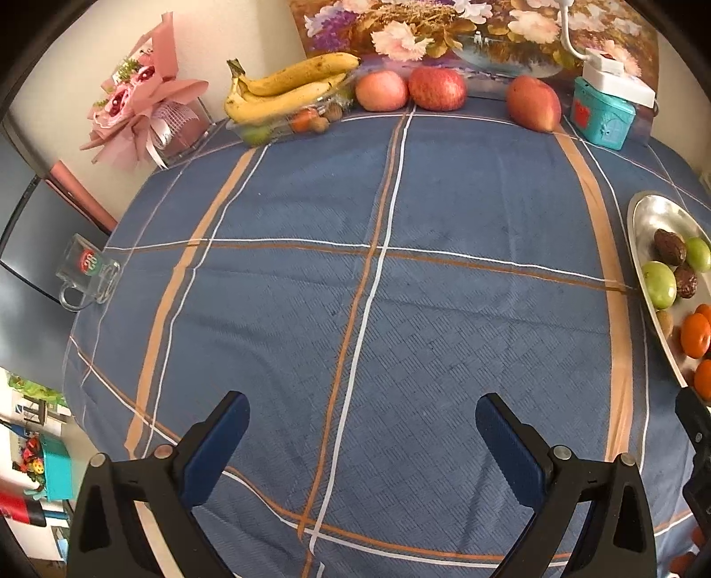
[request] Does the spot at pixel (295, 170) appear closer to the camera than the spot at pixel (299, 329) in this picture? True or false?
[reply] false
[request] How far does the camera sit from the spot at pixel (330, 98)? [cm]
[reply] 25.6 cm
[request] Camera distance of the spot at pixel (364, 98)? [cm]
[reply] 27.7 cm
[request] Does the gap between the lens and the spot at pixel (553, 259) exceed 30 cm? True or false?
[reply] false
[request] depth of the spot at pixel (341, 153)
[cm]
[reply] 26.8 cm
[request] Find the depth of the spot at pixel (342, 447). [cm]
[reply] 15.6 cm
